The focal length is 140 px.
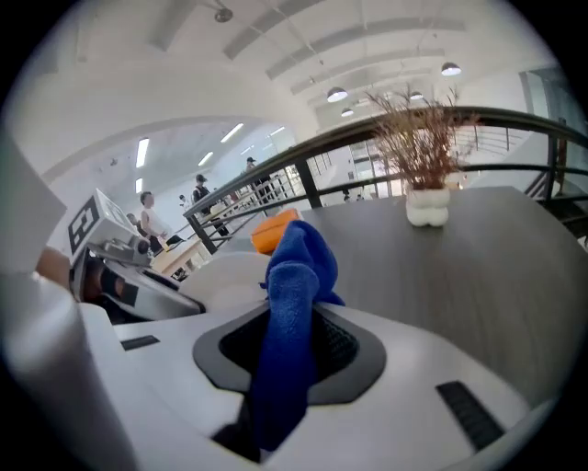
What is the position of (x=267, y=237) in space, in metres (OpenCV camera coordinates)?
(-0.071, 0.013, 0.383)

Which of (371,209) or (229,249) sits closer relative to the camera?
(371,209)

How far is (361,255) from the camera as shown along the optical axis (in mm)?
260

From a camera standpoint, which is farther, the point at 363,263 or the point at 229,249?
the point at 229,249

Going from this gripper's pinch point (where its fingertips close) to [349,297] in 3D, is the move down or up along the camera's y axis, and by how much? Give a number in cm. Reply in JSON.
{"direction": "down", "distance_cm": 4.8}

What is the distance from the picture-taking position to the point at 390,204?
372 mm

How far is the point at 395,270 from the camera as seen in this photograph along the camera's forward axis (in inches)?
7.80

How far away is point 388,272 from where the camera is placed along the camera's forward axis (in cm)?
20.2

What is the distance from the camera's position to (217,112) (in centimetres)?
163.4

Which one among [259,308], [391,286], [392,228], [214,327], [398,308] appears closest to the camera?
[214,327]

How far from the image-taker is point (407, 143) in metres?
0.19

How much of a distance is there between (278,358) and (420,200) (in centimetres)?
33.7

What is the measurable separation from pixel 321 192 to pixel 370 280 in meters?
0.51

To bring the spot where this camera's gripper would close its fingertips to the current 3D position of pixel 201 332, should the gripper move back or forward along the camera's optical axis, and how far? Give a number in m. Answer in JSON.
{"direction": "back", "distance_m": 0.051}

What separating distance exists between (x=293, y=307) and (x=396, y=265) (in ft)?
0.71

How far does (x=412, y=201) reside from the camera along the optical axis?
0.24m

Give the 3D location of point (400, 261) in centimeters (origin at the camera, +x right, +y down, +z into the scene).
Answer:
(18.8, 5.1, 20.8)

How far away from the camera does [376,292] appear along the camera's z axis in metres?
0.18

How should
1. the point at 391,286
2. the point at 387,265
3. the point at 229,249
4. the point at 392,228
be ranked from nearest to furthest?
the point at 391,286
the point at 387,265
the point at 392,228
the point at 229,249

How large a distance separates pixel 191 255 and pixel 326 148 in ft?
3.83

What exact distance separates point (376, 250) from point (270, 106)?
13.942 feet

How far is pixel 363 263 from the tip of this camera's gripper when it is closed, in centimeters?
19.3

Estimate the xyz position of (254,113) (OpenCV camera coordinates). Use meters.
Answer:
(-0.819, -2.544, 2.370)

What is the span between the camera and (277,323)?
8.0 cm

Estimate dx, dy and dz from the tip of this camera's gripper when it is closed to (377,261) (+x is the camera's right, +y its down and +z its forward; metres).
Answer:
(0.161, 0.000, 0.125)

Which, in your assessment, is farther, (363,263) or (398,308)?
(363,263)

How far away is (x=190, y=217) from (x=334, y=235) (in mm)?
1633
